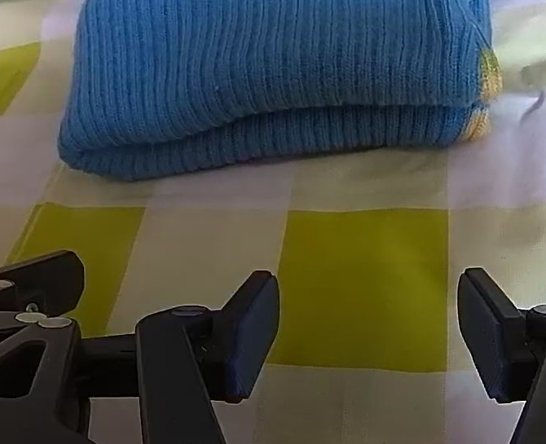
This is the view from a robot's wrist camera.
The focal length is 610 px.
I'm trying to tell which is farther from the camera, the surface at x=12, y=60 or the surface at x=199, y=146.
The surface at x=12, y=60
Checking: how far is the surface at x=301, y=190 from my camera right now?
21.7 centimeters
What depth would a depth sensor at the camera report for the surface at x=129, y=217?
22.9 centimeters
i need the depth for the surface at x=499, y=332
9.7 centimeters
